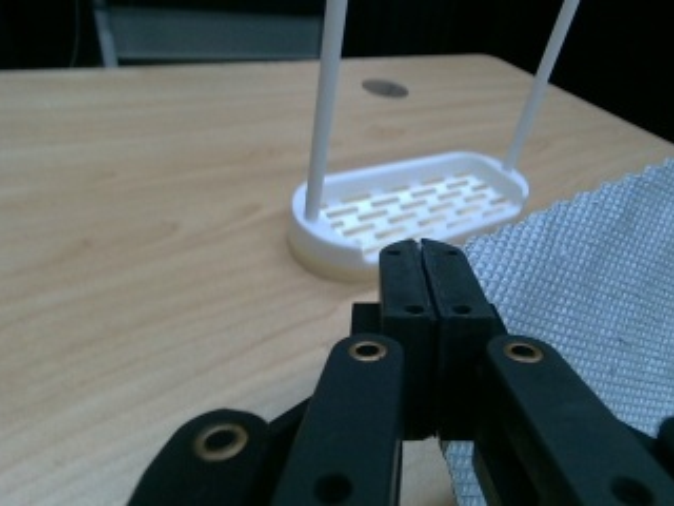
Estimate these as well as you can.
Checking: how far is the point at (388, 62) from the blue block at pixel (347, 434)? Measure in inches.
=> not in the image
